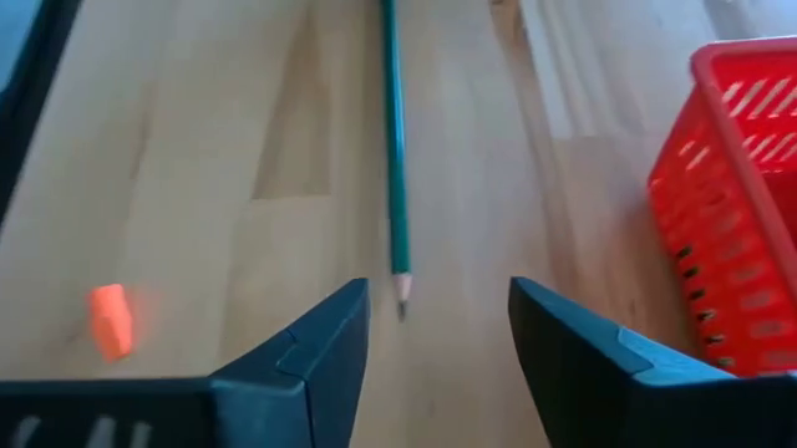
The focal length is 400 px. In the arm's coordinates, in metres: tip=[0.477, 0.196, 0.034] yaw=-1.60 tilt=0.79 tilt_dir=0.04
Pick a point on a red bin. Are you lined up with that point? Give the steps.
Red bin: pixel (747, 187)
Spot straight below the gripper: (444, 318)
Error right in the image ~ 0.072 m
Error up in the image ~ 0.019 m
Image right, in the arm's axes = (cos(yaw), sin(yaw)) = (cos(-1.60), sin(-1.60)) = (-0.029, -1.000)
Image up, in the arm's axes = (-sin(yaw), cos(yaw)) = (1.000, -0.029)
Move = error right * image right + error up * image up = 0.072 * (-0.029, -1.000) + 0.019 * (1.000, -0.029) = (0.017, -0.073) m
Goal = tip + move = (0.477, 0.196) + (0.017, -0.073) = (0.494, 0.123) m
Distance to move = sqrt(0.017**2 + (-0.073)**2) = 0.075 m
Lined up (within 0.02 m)? 0.075 >= 0.02, so no
